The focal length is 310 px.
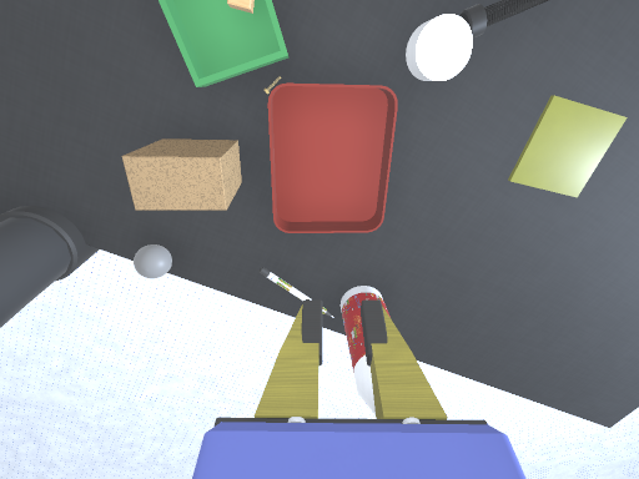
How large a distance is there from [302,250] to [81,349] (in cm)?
135.4

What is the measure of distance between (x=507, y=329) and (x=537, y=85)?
343 millimetres

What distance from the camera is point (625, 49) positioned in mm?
316

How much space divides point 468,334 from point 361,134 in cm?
35.1

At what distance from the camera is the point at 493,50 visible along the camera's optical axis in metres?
0.31

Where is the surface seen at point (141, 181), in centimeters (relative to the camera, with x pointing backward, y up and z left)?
(-25.7, 4.8, 14.6)

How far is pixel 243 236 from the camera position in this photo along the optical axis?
38.1 centimetres

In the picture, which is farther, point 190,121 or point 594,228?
point 594,228

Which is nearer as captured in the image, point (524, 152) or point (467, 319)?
point (524, 152)

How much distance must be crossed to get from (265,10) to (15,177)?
1.025 feet

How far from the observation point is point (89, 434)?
150.1cm

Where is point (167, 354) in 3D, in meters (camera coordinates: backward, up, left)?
(-1.308, -0.483, 0.635)

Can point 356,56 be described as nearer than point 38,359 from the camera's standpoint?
Yes

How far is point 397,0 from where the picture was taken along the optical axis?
0.29 meters

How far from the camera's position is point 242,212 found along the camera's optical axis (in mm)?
367

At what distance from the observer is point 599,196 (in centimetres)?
38.9

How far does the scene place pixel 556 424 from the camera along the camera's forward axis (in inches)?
67.87
